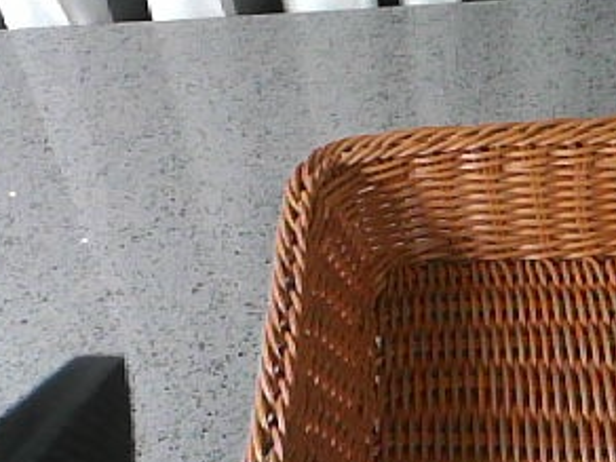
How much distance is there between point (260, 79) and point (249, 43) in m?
0.041

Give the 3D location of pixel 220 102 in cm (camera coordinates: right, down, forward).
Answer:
(-5.2, -7.7, 62.5)

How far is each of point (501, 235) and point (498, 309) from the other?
0.038m

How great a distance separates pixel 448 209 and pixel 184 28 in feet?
0.915

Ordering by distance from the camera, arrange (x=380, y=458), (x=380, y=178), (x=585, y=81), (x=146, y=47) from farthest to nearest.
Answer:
(x=146, y=47) → (x=585, y=81) → (x=380, y=178) → (x=380, y=458)

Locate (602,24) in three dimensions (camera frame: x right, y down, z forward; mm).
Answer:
(185, -130, 629)

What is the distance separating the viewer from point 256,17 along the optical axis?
0.685 meters

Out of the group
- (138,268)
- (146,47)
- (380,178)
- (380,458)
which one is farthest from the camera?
(146,47)

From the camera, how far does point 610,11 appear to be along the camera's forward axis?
63.9 cm

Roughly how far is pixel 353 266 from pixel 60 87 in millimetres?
270

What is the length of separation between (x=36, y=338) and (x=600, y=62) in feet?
1.138

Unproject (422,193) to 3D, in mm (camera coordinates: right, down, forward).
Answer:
(53, -17, 478)

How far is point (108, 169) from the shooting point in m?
0.593

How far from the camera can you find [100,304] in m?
0.521

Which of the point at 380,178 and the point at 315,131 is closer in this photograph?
the point at 380,178

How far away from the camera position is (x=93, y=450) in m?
0.099

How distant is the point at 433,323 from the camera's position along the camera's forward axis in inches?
18.37

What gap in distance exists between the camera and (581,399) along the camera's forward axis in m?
0.423

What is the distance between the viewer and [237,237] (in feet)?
1.771

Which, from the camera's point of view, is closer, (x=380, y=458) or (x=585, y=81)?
(x=380, y=458)

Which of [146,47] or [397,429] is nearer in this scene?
[397,429]

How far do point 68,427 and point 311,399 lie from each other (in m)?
0.308

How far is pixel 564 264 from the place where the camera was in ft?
1.565
